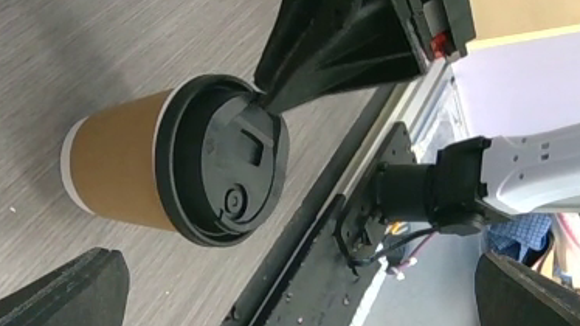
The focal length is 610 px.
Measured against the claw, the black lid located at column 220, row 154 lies left.
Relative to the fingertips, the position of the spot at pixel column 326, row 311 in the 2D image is lower.
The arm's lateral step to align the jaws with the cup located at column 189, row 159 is 5 centimetres left.
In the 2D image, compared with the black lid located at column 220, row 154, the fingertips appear lower.
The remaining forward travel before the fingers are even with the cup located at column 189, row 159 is 11 centimetres.
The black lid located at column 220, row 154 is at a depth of 30 centimetres.
